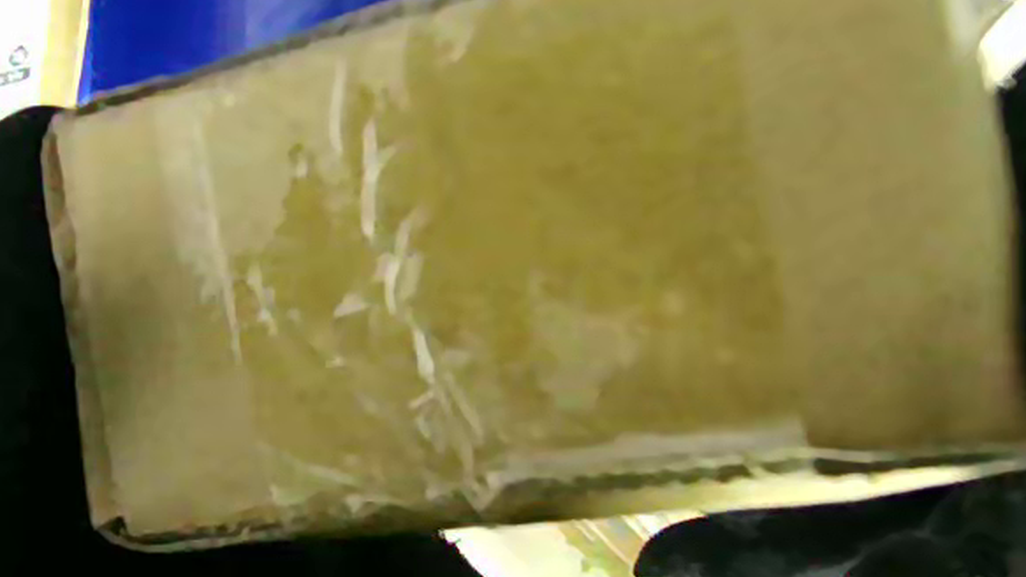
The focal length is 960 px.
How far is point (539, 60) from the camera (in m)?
0.077
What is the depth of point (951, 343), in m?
0.069
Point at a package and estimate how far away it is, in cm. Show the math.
Position in the image: (546, 248)
Opposite edges: (69, 321), (1004, 151)
Size in pixels = sqrt((1004 - 69)**2 + (321 - 151)**2) = 950 px
Actual size ~ 8.1 cm
Distance from the camera = focal length * actual size / size in pixels = 960 * 8.1 / 950 = 8.2 cm
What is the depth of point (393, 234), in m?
0.083
